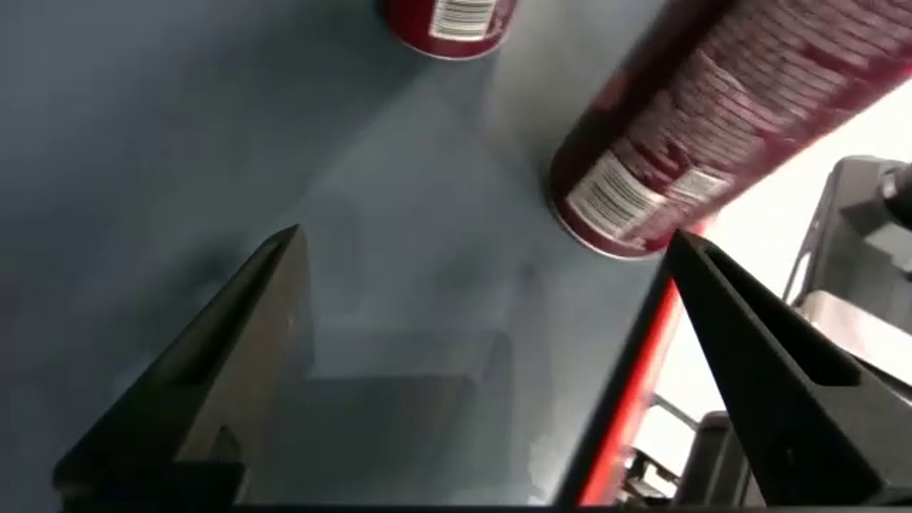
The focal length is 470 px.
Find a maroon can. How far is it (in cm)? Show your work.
Location: (453, 29)
Edge pixels: (391, 29), (506, 29)
Size in the image = 506 - 391 = 115 px
Actual size ≈ 5.3 cm
Depth = focal length × actual size / size in the image = 470 × 5.3 / 115 = 21.7 cm
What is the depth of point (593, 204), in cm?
17.4
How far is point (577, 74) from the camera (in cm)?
22.7
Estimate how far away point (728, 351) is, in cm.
9.7
